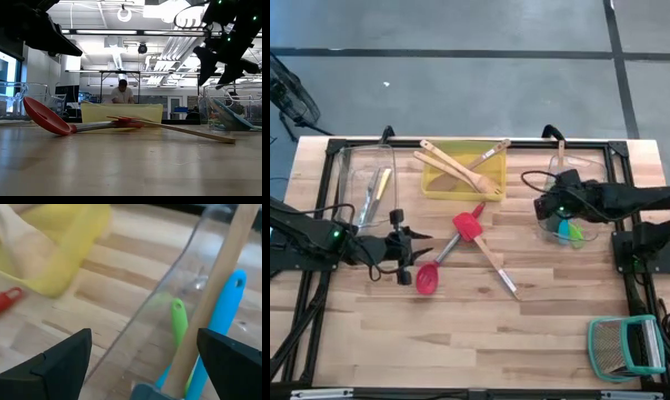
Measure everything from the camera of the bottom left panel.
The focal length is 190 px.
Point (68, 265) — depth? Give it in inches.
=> approximately 9.4 in
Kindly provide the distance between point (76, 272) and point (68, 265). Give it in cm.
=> approximately 3.0 cm
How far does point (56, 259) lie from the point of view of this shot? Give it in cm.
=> approximately 20.8 cm
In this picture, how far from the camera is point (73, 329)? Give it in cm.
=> approximately 23.9 cm
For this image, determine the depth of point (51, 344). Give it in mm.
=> approximately 234 mm
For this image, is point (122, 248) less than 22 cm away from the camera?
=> no
